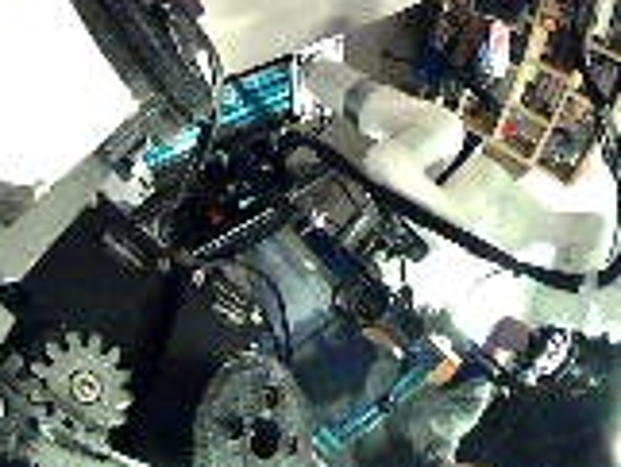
The camera is separated from point (480, 36) by 1.286 m.
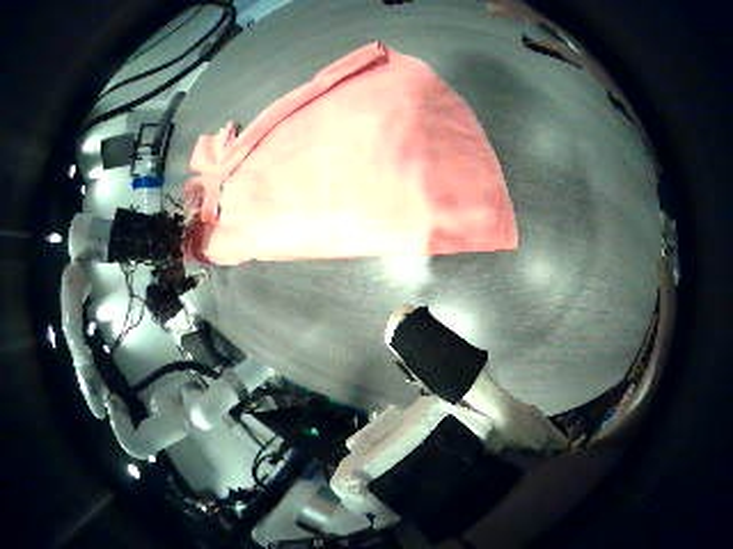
The camera is separated from point (445, 275) by 0.160 m.
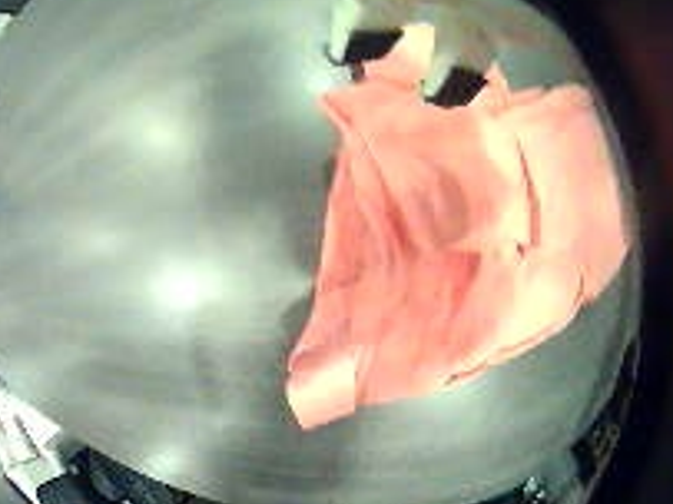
The camera is separated from point (137, 422) by 0.213 m.
